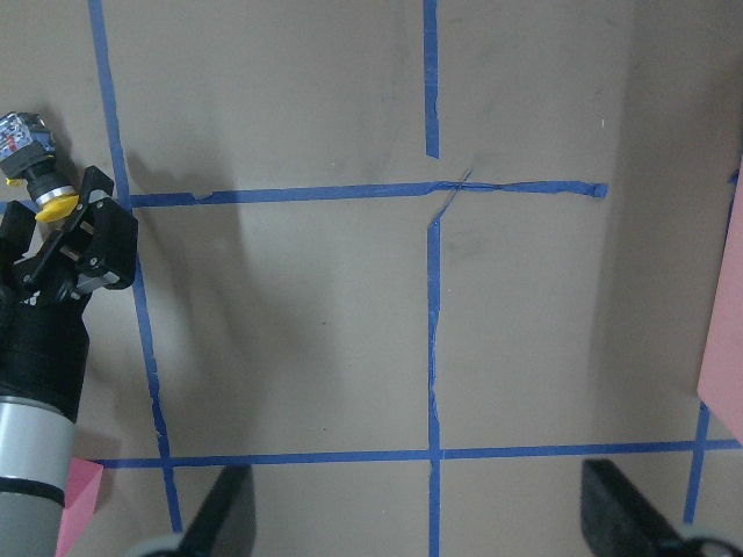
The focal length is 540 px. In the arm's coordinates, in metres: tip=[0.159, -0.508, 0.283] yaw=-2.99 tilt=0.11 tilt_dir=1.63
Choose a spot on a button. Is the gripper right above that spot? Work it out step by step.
Button: pixel (29, 157)
Where the gripper would land: (394, 278)
Gap right in the image ≈ -0.258 m
Gap up in the image ≈ 0.104 m
Image right, in the arm's axes = (cos(yaw), sin(yaw)) = (cos(-2.99), sin(-2.99)) = (-0.989, -0.151)
Image up, in the arm's axes = (-sin(yaw), cos(yaw)) = (0.151, -0.989)
Move = gap right × image right + gap up × image up = -0.258 × (-0.989, -0.151) + 0.104 × (0.151, -0.989) = (0.271, -0.064) m
New position = tip + move = (0.159, -0.508) + (0.271, -0.064) = (0.430, -0.572) m
Distance to move = √(0.271² + (-0.064)²) = 0.278 m
Lined up (within 0.02 m)? 0.278 ≥ 0.02, so no
